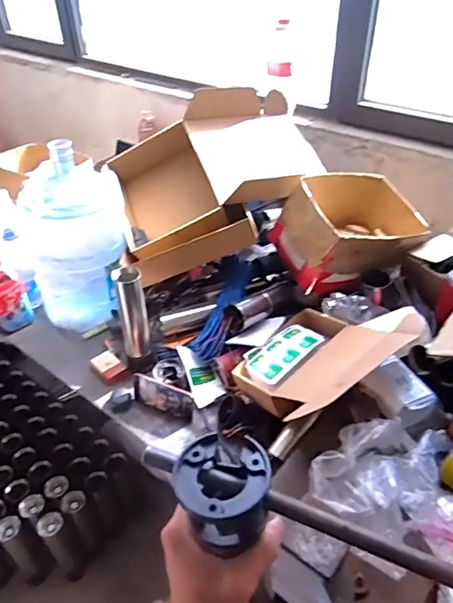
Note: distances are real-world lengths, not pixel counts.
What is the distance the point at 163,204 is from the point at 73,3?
1450 mm

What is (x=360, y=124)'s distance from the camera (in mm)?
1673

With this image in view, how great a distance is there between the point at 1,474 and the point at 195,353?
2.356 ft

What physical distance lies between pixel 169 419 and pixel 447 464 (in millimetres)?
599

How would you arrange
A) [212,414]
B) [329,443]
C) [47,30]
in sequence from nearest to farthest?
[329,443], [212,414], [47,30]

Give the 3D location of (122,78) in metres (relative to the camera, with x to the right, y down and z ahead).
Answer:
(-0.475, -1.017, 2.201)

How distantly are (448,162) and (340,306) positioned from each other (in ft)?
2.24

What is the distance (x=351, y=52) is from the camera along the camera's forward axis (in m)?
1.56

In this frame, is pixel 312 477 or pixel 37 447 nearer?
pixel 312 477

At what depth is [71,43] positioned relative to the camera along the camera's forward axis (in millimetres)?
2400

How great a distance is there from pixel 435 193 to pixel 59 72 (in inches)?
73.52

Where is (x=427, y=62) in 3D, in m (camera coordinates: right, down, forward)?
(0.612, -0.732, 1.476)

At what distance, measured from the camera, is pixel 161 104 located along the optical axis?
217.7cm

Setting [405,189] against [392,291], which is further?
[405,189]

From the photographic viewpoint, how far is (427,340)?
1018 mm

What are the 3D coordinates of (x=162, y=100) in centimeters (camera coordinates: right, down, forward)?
(-28.8, -90.1, 216.3)

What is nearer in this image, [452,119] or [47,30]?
[452,119]

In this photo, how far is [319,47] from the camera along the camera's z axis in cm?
160.3

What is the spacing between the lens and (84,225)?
1282mm

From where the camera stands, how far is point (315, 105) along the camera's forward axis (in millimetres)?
1710

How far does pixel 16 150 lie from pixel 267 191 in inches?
51.93

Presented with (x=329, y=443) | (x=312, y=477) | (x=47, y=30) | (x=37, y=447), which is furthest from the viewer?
(x=47, y=30)

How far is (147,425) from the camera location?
1130 mm
